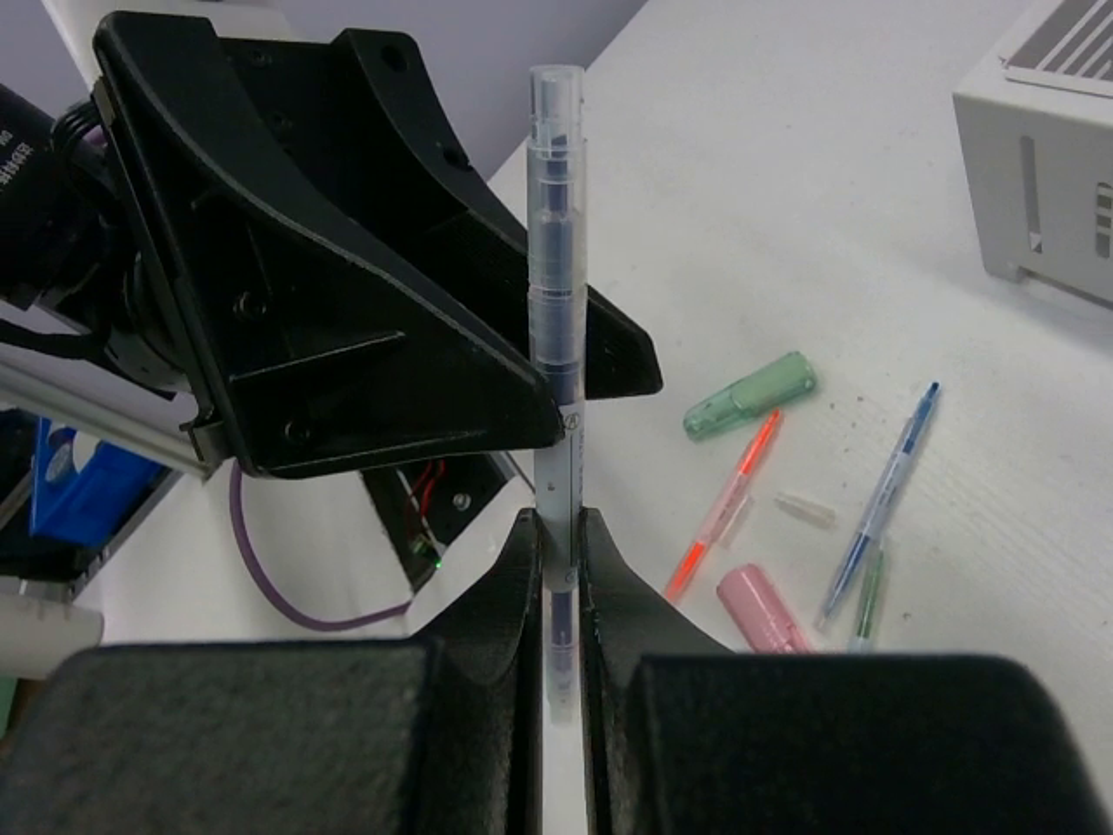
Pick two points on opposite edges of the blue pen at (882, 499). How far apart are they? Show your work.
Actual size ≈ 14.2 cm
Endpoints: (825, 625), (936, 383)
Size in the image = √((936 − 825)² + (625 − 383)²) = 266 px
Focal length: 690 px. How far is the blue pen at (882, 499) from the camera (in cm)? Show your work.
Distance = focal length × actual size ÷ size in the image = 690 × 14.2 ÷ 266 = 36.8 cm
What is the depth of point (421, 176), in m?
0.162
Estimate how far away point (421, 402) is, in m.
0.140
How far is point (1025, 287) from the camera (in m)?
0.360
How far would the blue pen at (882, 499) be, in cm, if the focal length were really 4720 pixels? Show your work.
Distance = focal length × actual size ÷ size in the image = 4720 × 14.2 ÷ 266 = 252.0 cm
